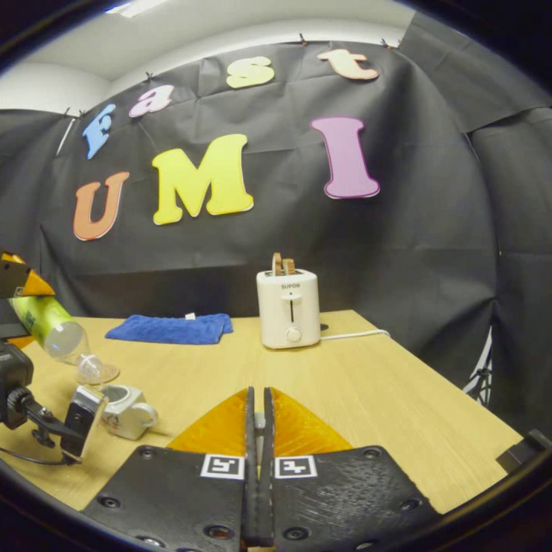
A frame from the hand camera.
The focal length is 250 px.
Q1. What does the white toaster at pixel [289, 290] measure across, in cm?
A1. 12.2

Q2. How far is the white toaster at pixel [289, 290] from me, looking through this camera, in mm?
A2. 494

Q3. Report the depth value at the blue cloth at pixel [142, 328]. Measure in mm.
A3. 677

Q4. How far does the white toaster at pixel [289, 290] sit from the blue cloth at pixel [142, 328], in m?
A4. 0.451

